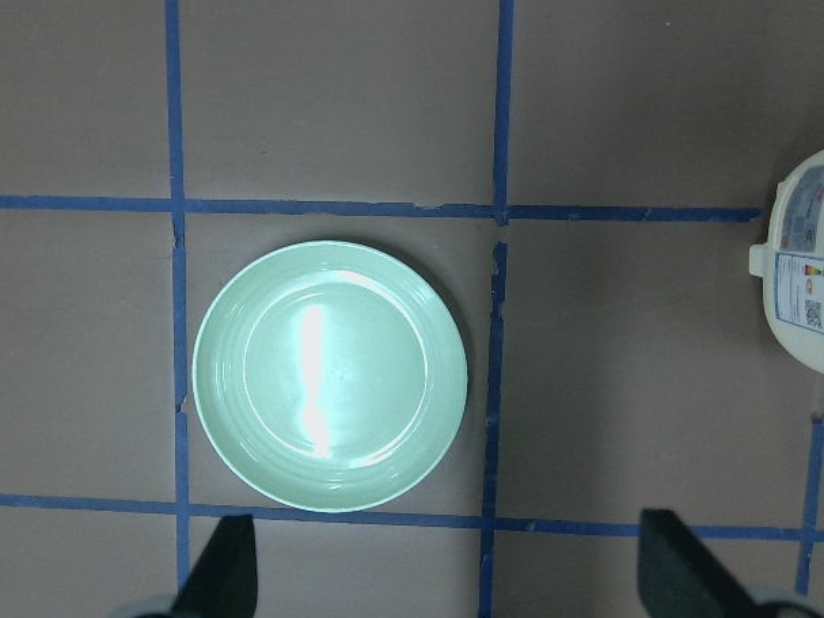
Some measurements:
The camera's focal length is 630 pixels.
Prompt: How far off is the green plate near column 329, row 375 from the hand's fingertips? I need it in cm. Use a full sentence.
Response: The distance from the fingertips to the green plate near column 329, row 375 is 32.7 cm.

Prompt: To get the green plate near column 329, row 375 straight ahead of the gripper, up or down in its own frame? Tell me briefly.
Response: The gripper should go down.

